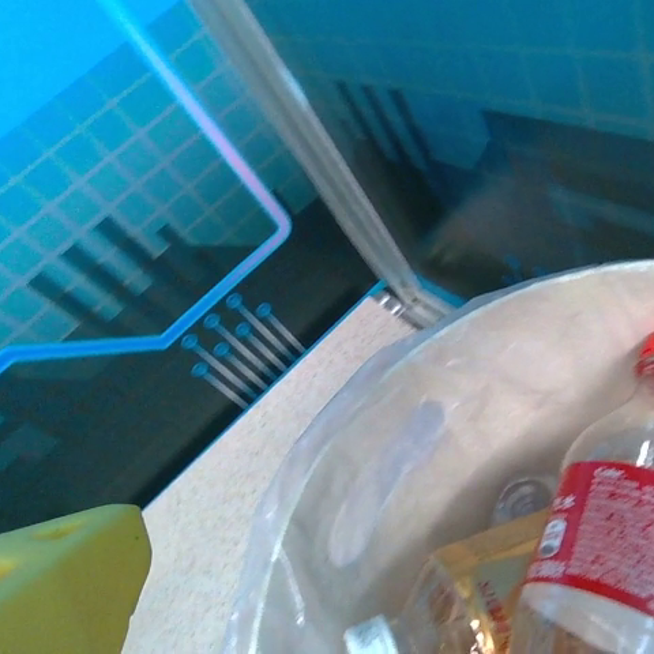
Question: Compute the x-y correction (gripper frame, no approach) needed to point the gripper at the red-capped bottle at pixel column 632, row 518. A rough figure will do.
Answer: It's 7 cm to the right and 6 cm down in the gripper's frame.

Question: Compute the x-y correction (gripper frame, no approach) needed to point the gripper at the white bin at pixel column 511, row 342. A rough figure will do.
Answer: To center the white bin at pixel column 511, row 342 on the tool axis, the gripper moves 5 cm to the right and 4 cm down.

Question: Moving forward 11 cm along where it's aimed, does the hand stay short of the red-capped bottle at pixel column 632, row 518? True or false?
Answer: false

